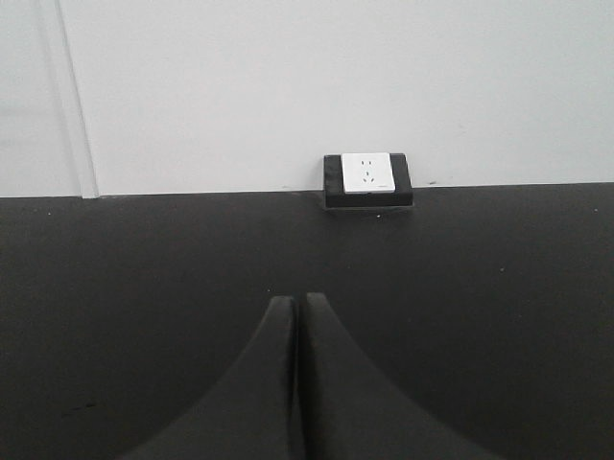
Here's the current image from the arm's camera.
### At what distance from the camera does pixel (263, 184) appear? Measure in meters. No need to be exact. Use a full sentence.
In this image, the depth of pixel (263, 184) is roughly 0.88 m.

### Which of pixel (414, 327) and pixel (358, 20) is at the greater distance from the camera? Use a full sentence.
Measured from the camera, the farther of pixel (414, 327) and pixel (358, 20) is pixel (358, 20).

### When you look at this picture and think about how far things are from the camera, which would you say is nearer, pixel (407, 357) or pixel (182, 218)? Use a full sentence.
In the depth comparison of pixel (407, 357) and pixel (182, 218), the closer one is pixel (407, 357).

### What's the depth of pixel (83, 209) in this frame? Measure in meters. No need to be exact. Use a full sentence.
Pixel (83, 209) has a depth from the camera of 0.83 m.

### 2 m: is pixel (87, 20) farther than that from the camera? Write 1 for yes and 0 for no.
0

